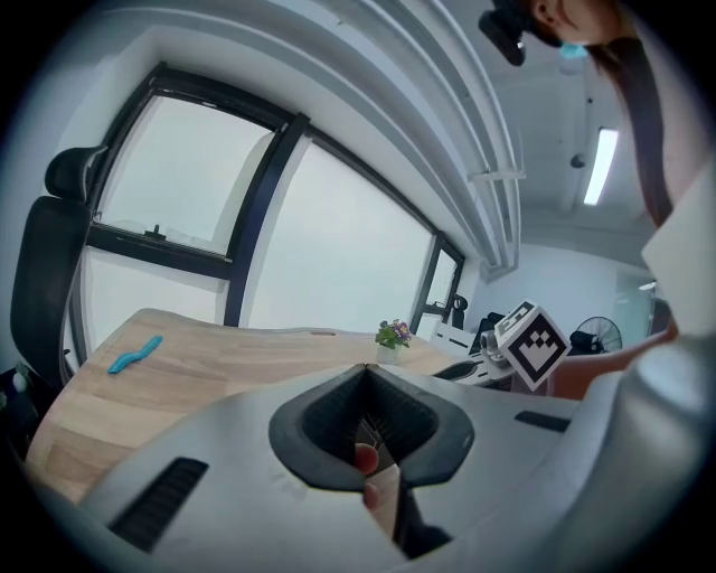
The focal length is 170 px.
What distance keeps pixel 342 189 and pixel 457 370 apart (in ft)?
3.70

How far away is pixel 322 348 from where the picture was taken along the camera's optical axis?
0.57 m

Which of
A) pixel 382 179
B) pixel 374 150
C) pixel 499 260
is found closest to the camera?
pixel 374 150

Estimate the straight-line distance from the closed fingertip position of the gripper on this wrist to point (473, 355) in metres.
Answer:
0.20

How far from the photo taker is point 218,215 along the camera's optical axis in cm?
63.0

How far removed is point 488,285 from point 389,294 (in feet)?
8.18

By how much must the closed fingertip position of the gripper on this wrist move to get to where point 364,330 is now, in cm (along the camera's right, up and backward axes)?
(1.2, -34.8, -130.6)

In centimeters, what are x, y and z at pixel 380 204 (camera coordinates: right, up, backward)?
(14.8, 62.3, -123.5)

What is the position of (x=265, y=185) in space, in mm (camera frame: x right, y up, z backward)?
(-448, 462, -657)

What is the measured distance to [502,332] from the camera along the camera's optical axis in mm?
158

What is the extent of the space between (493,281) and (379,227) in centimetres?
279.4

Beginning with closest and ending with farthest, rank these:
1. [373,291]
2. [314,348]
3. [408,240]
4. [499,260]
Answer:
[314,348] < [373,291] < [408,240] < [499,260]

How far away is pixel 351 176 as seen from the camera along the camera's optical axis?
3.369ft

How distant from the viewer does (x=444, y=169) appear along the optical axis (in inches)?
42.43

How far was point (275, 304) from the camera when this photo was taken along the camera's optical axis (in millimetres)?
916

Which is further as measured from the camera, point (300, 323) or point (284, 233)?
point (300, 323)

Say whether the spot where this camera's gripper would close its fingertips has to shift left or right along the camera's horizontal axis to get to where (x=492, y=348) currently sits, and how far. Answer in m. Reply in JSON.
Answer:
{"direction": "right", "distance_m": 0.159}

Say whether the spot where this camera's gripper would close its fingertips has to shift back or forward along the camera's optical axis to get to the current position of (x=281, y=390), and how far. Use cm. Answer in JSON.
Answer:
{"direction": "back", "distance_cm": 4.2}

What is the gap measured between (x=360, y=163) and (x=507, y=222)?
5.438 feet

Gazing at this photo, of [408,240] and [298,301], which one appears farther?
[408,240]

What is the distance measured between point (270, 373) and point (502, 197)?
192.3 cm

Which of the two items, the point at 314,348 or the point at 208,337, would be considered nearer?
the point at 208,337

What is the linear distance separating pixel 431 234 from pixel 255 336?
183.2 centimetres

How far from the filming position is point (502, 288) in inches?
102.21

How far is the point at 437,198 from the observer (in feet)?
3.75

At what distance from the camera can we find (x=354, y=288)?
124.9 cm

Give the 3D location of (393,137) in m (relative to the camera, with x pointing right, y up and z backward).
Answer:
(0.174, 0.818, -0.752)
